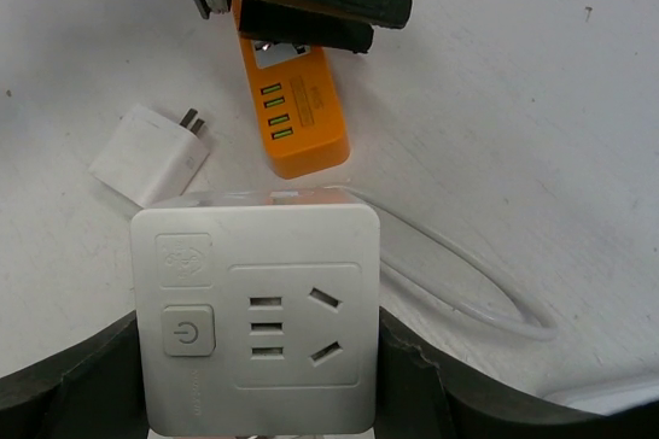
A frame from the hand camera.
Which half of the photo, left or right, would you crop off to keep the white plug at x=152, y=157?
[1] right
[2] left
-> 1
Sorting the image centre and the white plug by x ascending, which comes first, the centre or the object?
[1] the object
[2] the centre
-> 1
